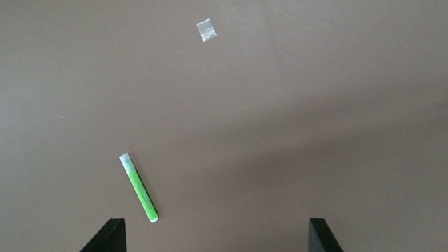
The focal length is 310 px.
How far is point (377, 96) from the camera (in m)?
0.472
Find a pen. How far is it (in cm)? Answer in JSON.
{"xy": [139, 188], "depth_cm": 54.3}
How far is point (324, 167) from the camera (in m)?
0.500
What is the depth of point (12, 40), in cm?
53.8
